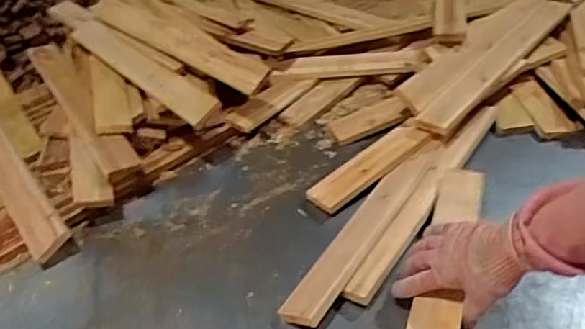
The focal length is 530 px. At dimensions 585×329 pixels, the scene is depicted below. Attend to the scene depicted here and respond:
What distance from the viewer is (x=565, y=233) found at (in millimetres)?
512

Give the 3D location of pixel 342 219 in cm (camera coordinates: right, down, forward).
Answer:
(7.5, 8.4, 81.4)

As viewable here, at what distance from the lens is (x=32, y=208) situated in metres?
0.828

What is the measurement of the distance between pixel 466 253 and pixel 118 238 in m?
0.514

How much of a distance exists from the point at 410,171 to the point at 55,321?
21.73 inches

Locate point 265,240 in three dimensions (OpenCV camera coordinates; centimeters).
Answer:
(-4.1, 11.5, 80.4)

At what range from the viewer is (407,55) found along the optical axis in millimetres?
1036

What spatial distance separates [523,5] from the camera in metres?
1.040

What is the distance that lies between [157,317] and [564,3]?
3.005ft

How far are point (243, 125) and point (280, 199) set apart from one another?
197mm

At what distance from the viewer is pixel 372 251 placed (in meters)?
0.724

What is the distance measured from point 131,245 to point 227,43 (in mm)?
460

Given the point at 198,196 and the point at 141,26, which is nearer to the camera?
the point at 198,196

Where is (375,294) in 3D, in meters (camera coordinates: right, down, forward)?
(0.107, 0.167, 0.694)

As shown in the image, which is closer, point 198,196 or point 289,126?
point 198,196

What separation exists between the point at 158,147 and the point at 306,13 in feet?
1.782

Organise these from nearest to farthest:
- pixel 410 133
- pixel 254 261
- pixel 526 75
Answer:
pixel 254 261 < pixel 410 133 < pixel 526 75

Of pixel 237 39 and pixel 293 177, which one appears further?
pixel 237 39

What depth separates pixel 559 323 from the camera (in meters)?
0.650

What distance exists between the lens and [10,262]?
0.794 metres

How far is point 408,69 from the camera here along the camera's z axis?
1.022m

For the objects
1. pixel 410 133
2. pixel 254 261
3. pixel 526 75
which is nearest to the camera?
pixel 254 261

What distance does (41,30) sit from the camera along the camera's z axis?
2.073 m
